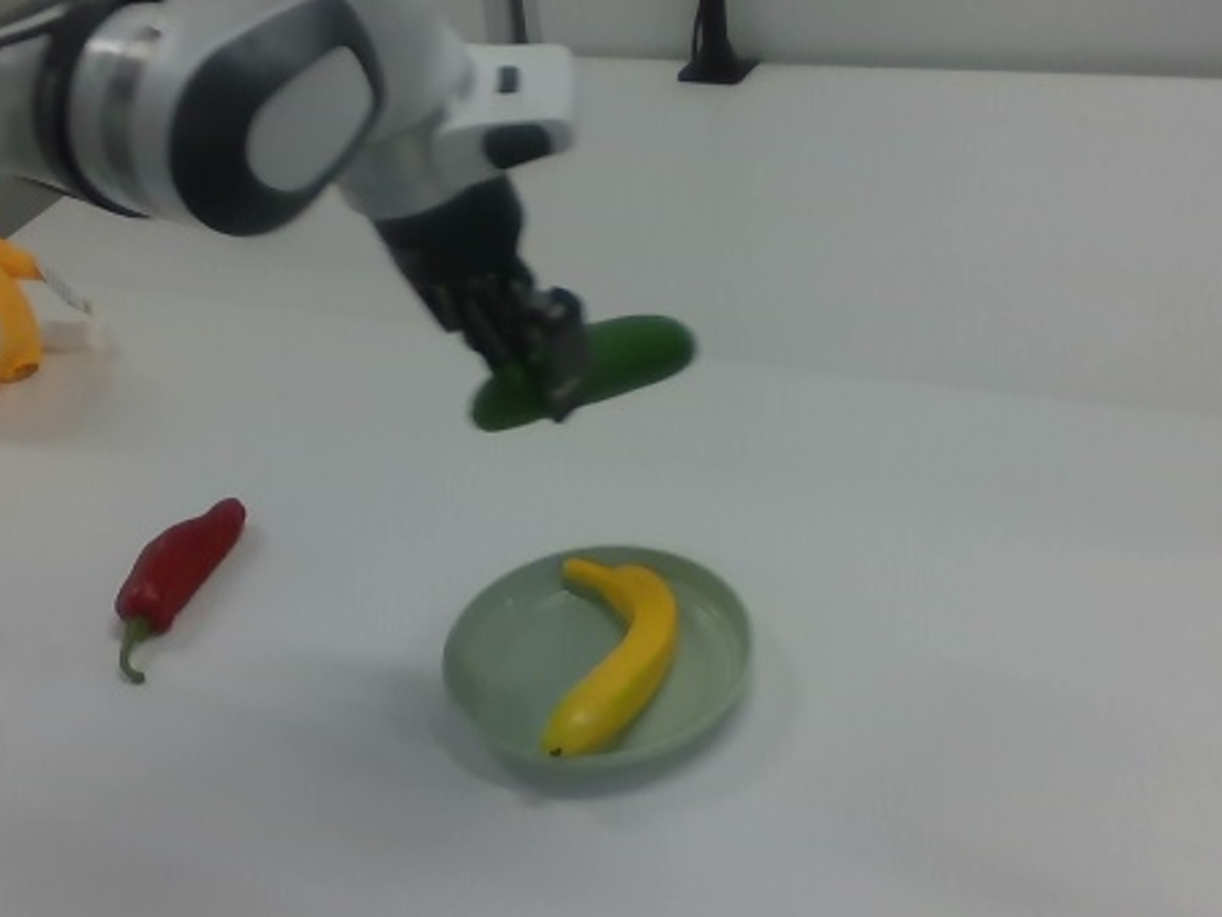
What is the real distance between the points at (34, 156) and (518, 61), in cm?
23.3
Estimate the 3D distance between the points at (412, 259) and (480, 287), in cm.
4.7
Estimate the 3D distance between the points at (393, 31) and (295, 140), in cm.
7.9
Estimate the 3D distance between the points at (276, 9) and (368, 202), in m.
0.13
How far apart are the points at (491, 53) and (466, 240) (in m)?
0.09
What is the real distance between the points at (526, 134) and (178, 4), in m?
0.17
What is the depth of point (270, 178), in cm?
69.4
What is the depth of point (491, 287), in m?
0.85
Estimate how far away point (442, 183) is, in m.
0.79
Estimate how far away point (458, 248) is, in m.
0.82
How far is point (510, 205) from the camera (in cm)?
83.5
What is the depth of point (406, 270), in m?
0.84
